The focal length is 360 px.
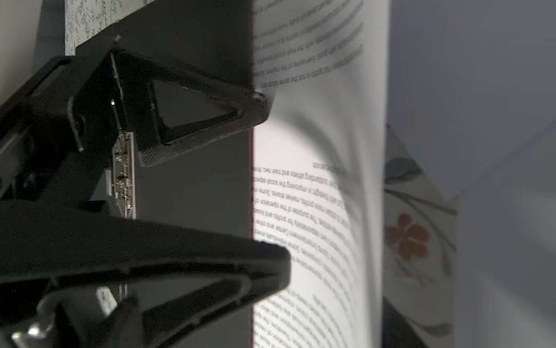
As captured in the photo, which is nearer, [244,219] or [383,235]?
[383,235]

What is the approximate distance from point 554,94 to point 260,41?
130mm

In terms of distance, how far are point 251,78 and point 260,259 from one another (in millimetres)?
110

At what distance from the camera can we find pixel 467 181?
0.116 m

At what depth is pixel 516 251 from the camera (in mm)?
110

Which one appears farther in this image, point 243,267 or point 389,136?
point 389,136

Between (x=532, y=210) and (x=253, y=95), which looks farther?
(x=253, y=95)

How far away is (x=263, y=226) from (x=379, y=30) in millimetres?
114

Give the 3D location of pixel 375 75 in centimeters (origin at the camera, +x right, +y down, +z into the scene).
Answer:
(3.7, -3.6, 13.4)

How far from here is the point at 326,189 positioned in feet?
0.533

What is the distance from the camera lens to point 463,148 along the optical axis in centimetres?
11.5

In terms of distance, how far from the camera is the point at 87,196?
140 millimetres

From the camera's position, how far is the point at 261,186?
0.199m

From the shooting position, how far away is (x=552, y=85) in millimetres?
95

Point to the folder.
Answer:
[199,26]

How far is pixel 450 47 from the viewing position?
11.2cm

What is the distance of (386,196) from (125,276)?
0.093 m

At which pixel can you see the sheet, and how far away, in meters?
(319, 224), 0.169 meters

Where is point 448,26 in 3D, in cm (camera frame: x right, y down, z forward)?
(5.4, -4.4, 11.2)
